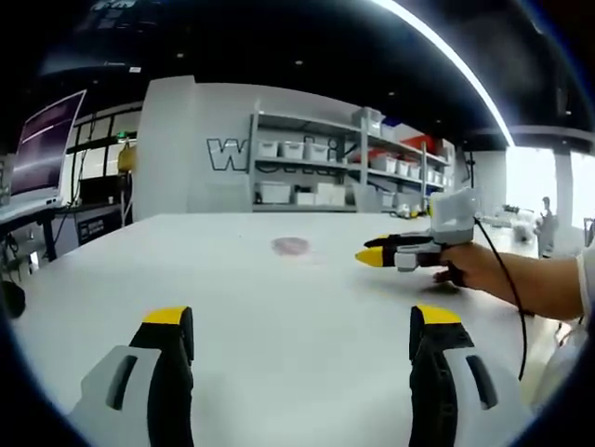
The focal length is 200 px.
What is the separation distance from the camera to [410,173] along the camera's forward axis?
332.7 cm

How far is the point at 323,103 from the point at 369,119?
33.72 inches

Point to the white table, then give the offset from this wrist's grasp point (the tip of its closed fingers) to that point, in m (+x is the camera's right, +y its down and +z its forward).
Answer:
(279, 298), offset (-0.024, 0.043, 0.108)

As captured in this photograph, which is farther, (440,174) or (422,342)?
(440,174)

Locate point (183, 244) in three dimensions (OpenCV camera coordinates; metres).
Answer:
(-0.288, 0.051, 0.422)

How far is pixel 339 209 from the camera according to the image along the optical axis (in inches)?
105.20

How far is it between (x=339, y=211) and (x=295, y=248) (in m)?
2.39

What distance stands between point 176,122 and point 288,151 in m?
1.70

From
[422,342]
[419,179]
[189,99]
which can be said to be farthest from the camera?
[419,179]

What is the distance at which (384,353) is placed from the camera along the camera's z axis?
13.4cm

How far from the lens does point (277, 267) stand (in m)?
0.33

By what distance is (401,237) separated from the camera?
292 mm

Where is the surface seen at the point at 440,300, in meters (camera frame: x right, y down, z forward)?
(0.193, 0.106, 0.207)

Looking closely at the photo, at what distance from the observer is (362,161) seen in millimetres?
2664

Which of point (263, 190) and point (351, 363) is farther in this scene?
point (263, 190)

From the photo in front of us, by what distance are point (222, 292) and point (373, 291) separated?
0.670ft

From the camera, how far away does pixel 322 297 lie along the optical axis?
240mm

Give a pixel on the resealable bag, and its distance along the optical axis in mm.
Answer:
[290,246], 449 mm

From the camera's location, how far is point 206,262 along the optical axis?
1.085 ft
